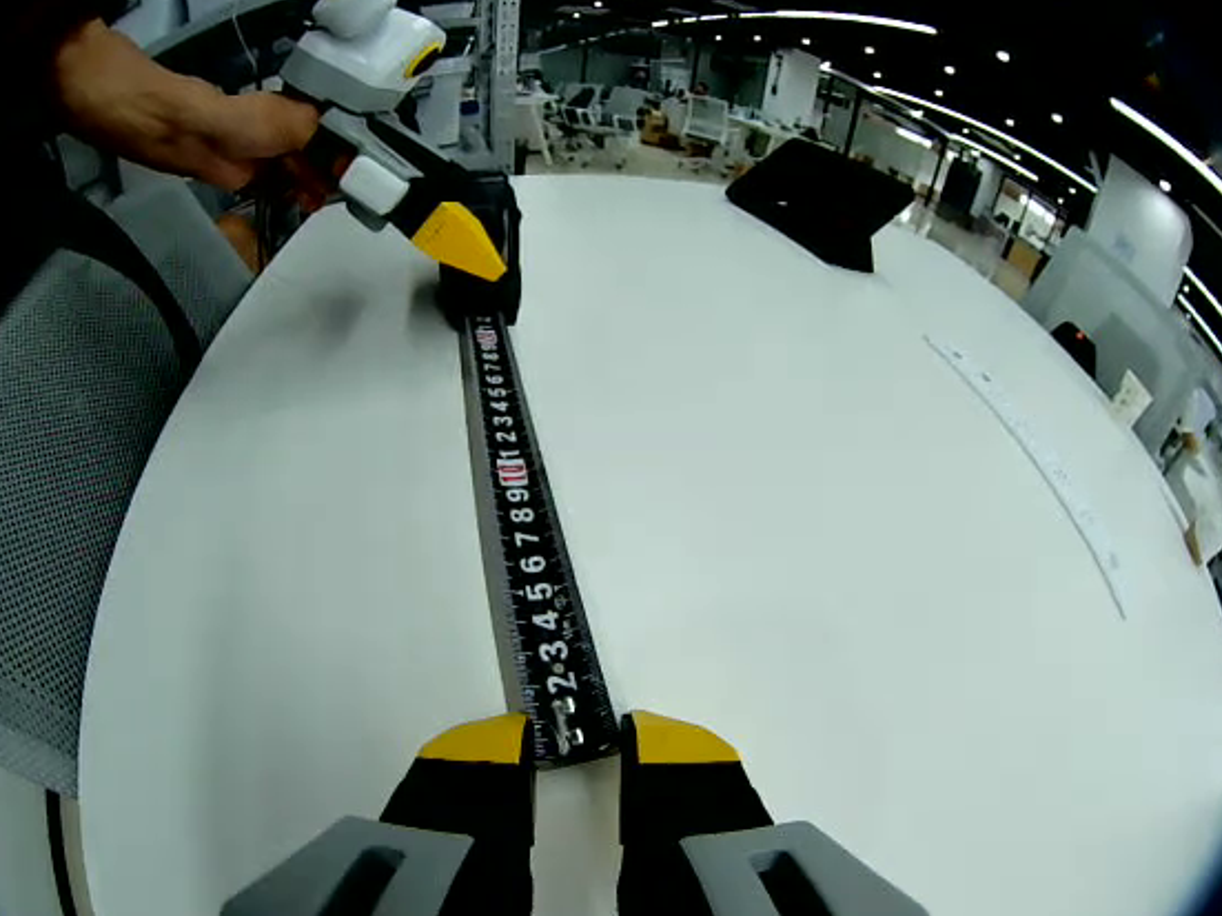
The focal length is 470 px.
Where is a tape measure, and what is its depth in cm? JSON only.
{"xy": [553, 673], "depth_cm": 12.0}
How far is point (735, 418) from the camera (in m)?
0.22
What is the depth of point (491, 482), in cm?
17.1
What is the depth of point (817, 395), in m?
0.24
